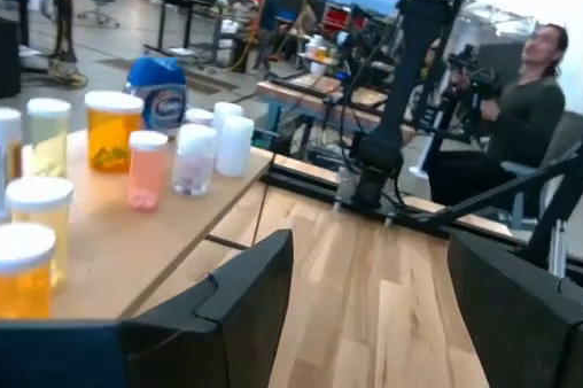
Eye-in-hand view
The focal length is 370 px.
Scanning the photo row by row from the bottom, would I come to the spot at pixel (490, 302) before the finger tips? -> Yes.
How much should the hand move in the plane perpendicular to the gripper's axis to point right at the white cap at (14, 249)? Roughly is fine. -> 14 cm left, 2 cm down.
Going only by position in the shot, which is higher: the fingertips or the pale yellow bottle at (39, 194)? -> The pale yellow bottle at (39, 194).
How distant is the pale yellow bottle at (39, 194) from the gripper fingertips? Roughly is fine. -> About 18 cm.
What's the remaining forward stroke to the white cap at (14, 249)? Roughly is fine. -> About 3 cm.
